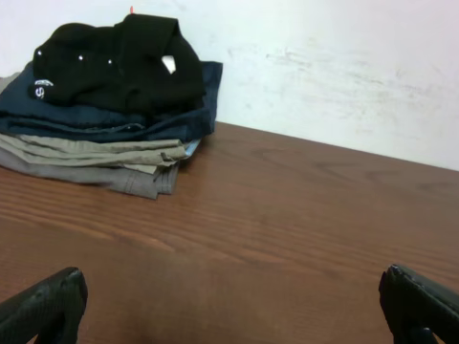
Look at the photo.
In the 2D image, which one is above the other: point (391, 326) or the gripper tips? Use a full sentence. In the 2D image, the gripper tips are above point (391, 326).
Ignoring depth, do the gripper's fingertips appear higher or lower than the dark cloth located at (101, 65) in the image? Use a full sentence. The gripper's fingertips are lower in the image.
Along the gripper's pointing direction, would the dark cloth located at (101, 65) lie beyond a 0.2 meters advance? yes
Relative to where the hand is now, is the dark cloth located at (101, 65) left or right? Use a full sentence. Relative to the end effector, the dark cloth located at (101, 65) falls on the left.
